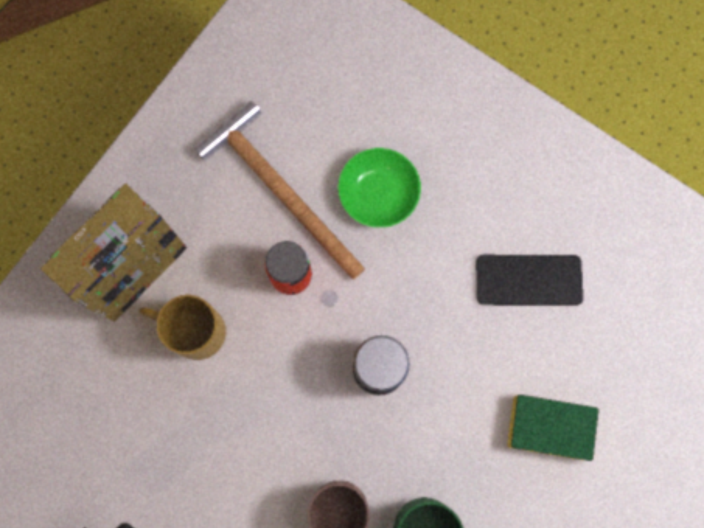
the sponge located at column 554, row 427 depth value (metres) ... 1.29
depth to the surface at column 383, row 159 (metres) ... 1.39
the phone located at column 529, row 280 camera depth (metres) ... 1.36
